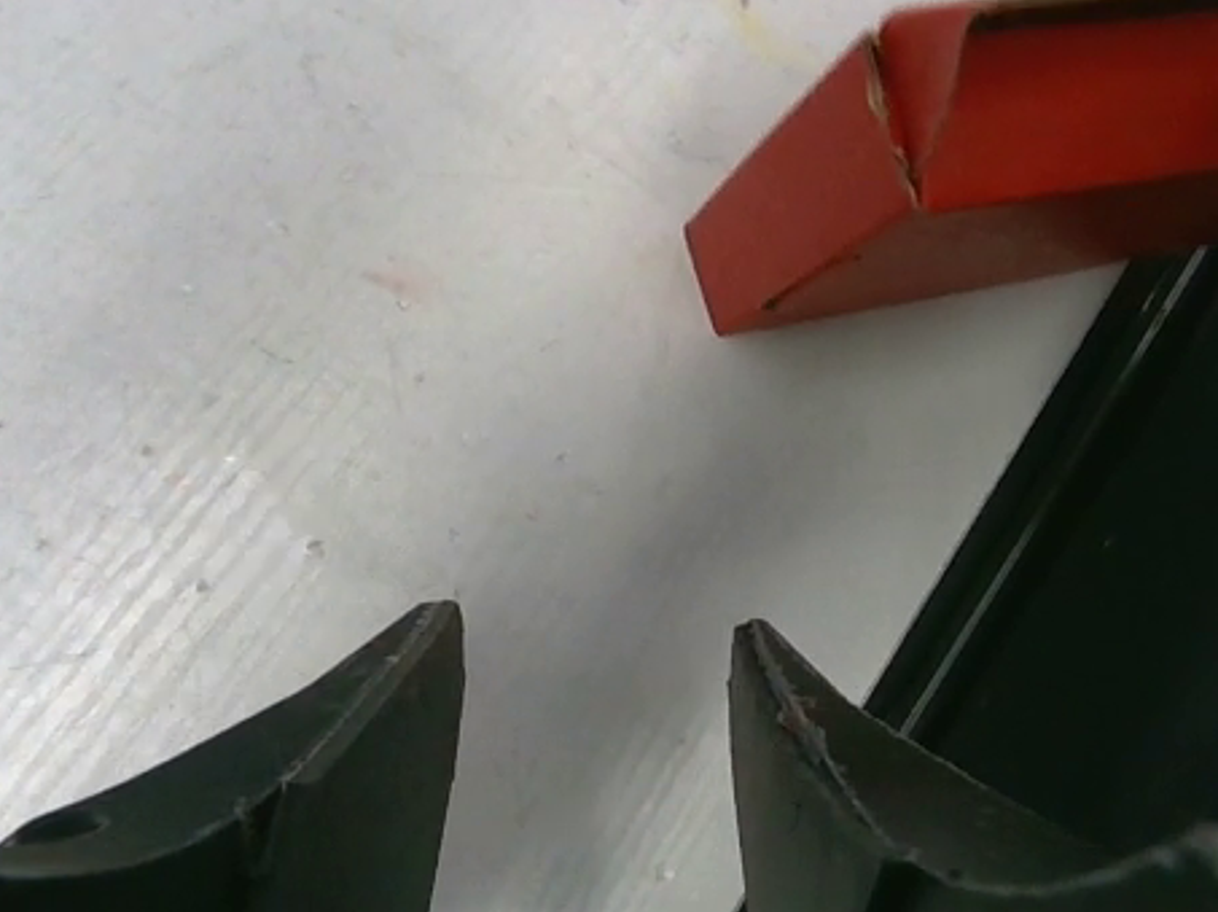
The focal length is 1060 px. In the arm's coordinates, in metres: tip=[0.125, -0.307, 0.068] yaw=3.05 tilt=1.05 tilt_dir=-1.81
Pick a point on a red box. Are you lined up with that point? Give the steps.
Red box: at (1066, 127)
Spot straight below the gripper: (534, 643)
Offset right in the picture: about 0.059 m
Offset up in the picture: about 0.070 m
Picture right, in the arm's axes = (cos(yaw), sin(yaw)) = (cos(3.05), sin(3.05)) = (-0.996, 0.091)
Picture up, in the arm's axes = (-sin(yaw), cos(yaw)) = (-0.091, -0.996)
Move = offset right * picture right + offset up * picture up = 0.059 * (-0.996, 0.091) + 0.070 * (-0.091, -0.996) = (-0.065, -0.064) m
Goal = tip + move = (0.125, -0.307) + (-0.065, -0.064) = (0.060, -0.371) m
Distance to move = sqrt((-0.065)^2 + (-0.064)^2) = 0.091 m
Lined up (within 0.02 m)? 0.091 >= 0.02, so no
